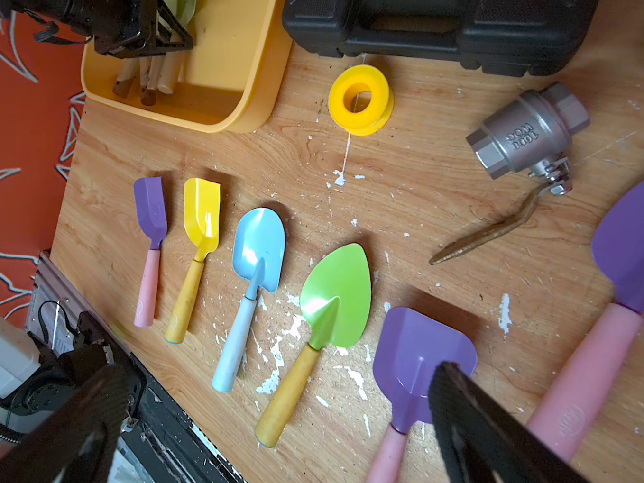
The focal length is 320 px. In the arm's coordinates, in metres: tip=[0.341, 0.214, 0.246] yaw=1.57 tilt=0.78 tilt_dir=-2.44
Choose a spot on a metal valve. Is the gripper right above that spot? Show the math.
Metal valve: at (524, 138)
Spot straight below the gripper: (419, 286)
Offset right in the picture: about 0.078 m
Offset up in the picture: about 0.105 m
Picture right, in the arm's axes = (cos(yaw), sin(yaw)) = (cos(1.57), sin(1.57)) = (0.001, 1.000)
Picture up, in the arm's axes = (-sin(yaw), cos(yaw)) = (-1.000, 0.001)
Move = offset right * picture right + offset up * picture up = 0.078 * (0.001, 1.000) + 0.105 * (-1.000, 0.001) = (-0.105, 0.078) m
New position = tip + move = (0.341, 0.214) + (-0.105, 0.078) = (0.236, 0.292) m
Length of the move = sqrt((-0.105)^2 + 0.078^2) = 0.131 m
Lined up (within 0.02 m)? 0.131 >= 0.02, so no
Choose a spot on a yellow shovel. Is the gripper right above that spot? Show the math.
Yellow shovel: at (201, 191)
Spot straight below the gripper: (419, 286)
Offset right in the picture: about -0.255 m
Offset up in the picture: about 0.094 m
Picture right, in the arm's axes = (cos(yaw), sin(yaw)) = (cos(1.57), sin(1.57)) = (0.001, 1.000)
Picture up, in the arm's axes = (-sin(yaw), cos(yaw)) = (-1.000, 0.001)
Move = offset right * picture right + offset up * picture up = -0.255 * (0.001, 1.000) + 0.094 * (-1.000, 0.001) = (-0.094, -0.255) m
New position = tip + move = (0.341, 0.214) + (-0.094, -0.255) = (0.247, -0.041) m
Length of the move = sqrt((-0.094)^2 + (-0.255)^2) = 0.272 m
Lined up (within 0.02 m)? 0.272 >= 0.02, so no
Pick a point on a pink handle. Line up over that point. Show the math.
Pink handle: at (568, 409)
Spot straight below the gripper: (419, 286)
Offset right in the picture: about 0.092 m
Offset up in the picture: about -0.061 m
Picture right, in the arm's axes = (cos(yaw), sin(yaw)) = (cos(1.57), sin(1.57)) = (0.001, 1.000)
Picture up, in the arm's axes = (-sin(yaw), cos(yaw)) = (-1.000, 0.001)
Move = offset right * picture right + offset up * picture up = 0.092 * (0.001, 1.000) + (-0.061) * (-1.000, 0.001) = (0.061, 0.092) m
New position = tip + move = (0.341, 0.214) + (0.061, 0.092) = (0.402, 0.306) m
Length of the move = sqrt(0.061^2 + 0.092^2) = 0.110 m
Lined up before moving (within 0.02 m)? 0.110 >= 0.02, so no
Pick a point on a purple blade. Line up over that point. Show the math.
Purple blade: at (148, 187)
Spot straight below the gripper: (419, 286)
Offset right in the picture: about -0.366 m
Offset up in the picture: about 0.106 m
Picture right, in the arm's axes = (cos(yaw), sin(yaw)) = (cos(1.57), sin(1.57)) = (0.001, 1.000)
Picture up, in the arm's axes = (-sin(yaw), cos(yaw)) = (-1.000, 0.001)
Move = offset right * picture right + offset up * picture up = -0.366 * (0.001, 1.000) + 0.106 * (-1.000, 0.001) = (-0.106, -0.366) m
New position = tip + move = (0.341, 0.214) + (-0.106, -0.366) = (0.235, -0.152) m
Length of the move = sqrt((-0.106)^2 + (-0.366)^2) = 0.381 m
Lined up before moving (within 0.02 m)? 0.381 >= 0.02, so no
